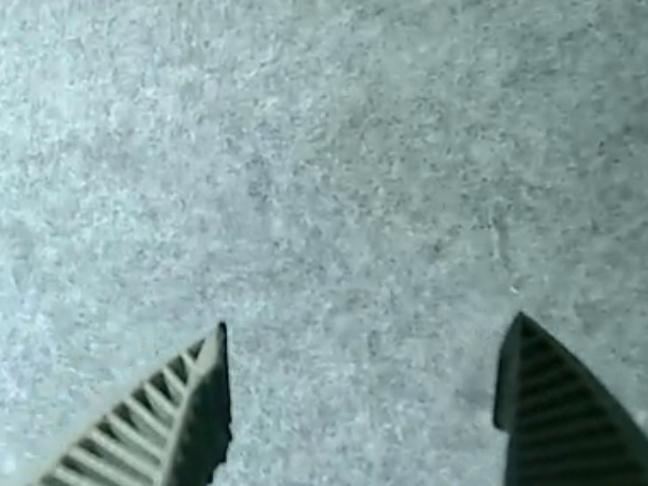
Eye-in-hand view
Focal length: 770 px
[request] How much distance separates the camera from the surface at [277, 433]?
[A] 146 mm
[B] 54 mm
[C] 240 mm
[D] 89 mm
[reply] [C]
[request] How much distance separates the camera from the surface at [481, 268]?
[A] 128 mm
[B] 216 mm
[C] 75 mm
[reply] [B]
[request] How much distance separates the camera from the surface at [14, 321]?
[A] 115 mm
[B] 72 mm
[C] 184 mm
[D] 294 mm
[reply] [D]
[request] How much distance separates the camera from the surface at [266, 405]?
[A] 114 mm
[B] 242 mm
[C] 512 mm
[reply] [B]
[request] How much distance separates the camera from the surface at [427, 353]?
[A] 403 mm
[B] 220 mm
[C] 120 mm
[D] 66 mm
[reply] [B]
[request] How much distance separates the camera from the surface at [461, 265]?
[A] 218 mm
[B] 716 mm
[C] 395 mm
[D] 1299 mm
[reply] [A]
